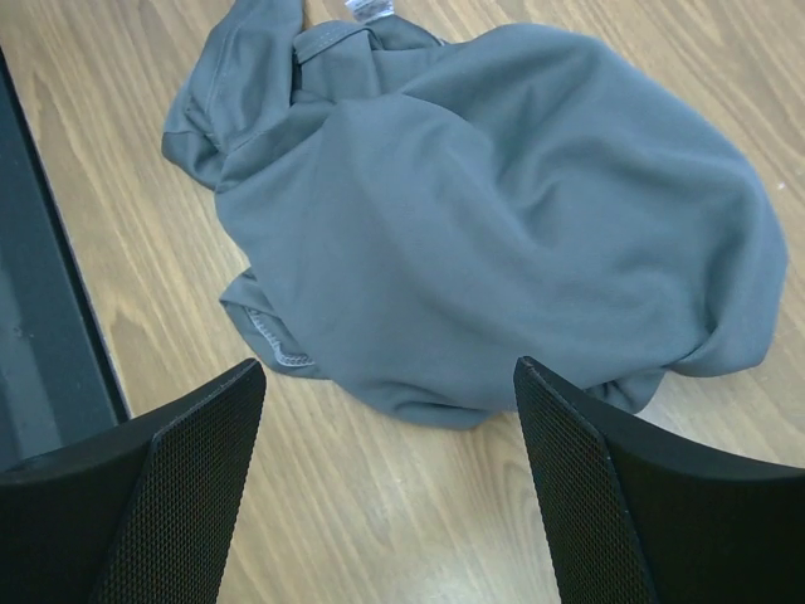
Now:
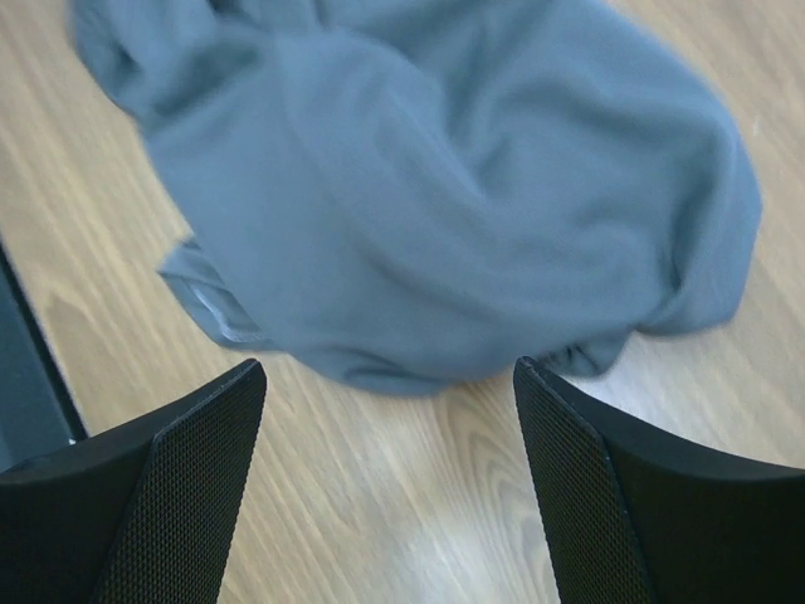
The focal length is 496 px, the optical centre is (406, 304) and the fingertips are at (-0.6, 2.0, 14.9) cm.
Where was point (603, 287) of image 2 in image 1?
[641, 327]
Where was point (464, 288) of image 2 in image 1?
[511, 325]
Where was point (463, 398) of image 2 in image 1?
[500, 428]
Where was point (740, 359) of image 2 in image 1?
[767, 404]
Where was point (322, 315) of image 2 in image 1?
[375, 345]
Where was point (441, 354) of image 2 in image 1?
[485, 385]
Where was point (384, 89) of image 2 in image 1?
[440, 143]
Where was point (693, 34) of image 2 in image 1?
[723, 98]
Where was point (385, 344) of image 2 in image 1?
[433, 374]
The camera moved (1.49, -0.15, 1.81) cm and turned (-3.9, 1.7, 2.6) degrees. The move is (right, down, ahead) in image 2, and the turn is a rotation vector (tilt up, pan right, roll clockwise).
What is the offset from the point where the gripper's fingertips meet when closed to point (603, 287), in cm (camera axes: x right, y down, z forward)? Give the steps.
Same point in image 1: (641, 327)
Lens distortion: small, but there's too little parallax to triangulate reliably
Depth ≈ 18.9 cm
Right of the camera = (x - centre x) × depth / focal length = (603 - 406) × 18.9 / 496 = 7.5 cm
Down from the camera = (y - centre y) × depth / focal length = (287 - 304) × 18.9 / 496 = -0.6 cm
From the fingertips = (right, down, depth) - fingertips = (7.5, -0.6, 18.9) - (-0.6, 2.0, 14.9) = (8.1, -2.6, 4.0) cm
Between the fingers? no
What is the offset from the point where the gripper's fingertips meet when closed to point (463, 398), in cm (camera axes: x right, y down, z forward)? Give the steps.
Same point in image 1: (500, 428)
Lens distortion: small
With the camera's turn undone = (500, 428) rotated by (3.9, -1.7, -2.6) degrees = (488, 388)
Disparity in x = 488 - 463 = 25 px
Pixels from centre = 488 - 406 = 82 px
Depth = (focal length × move right - pixels from centre × move ahead) / disparity = (496 × 1.49 - 82 × 1.81) / 25 = (739.04 - 148.42) / 25 = 590.62 / 25 = 23.6 cm
Right of the camera = (x - centre x) × depth / focal length = (463 - 406) × 23.6 / 496 = 2.7 cm
Down from the camera = (y - centre y) × depth / focal length = (398 - 304) × 23.6 / 496 = 4.5 cm
From the fingertips = (right, down, depth) - fingertips = (2.7, 4.5, 23.6) - (-0.6, 2.0, 14.9) = (3.3, 2.5, 8.7) cm
Between the fingers? no
